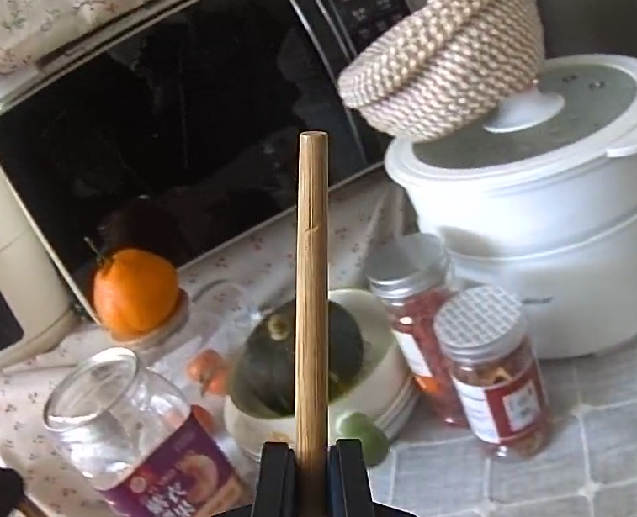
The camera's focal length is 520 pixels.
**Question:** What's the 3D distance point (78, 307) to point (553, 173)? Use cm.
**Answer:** 60.2 cm

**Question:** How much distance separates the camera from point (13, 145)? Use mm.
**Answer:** 567 mm

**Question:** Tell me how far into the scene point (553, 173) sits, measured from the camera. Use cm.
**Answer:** 37.5 cm

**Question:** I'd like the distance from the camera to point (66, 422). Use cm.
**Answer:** 40.6 cm

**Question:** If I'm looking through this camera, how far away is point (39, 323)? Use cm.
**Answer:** 71.0 cm

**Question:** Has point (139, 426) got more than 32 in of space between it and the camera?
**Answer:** No

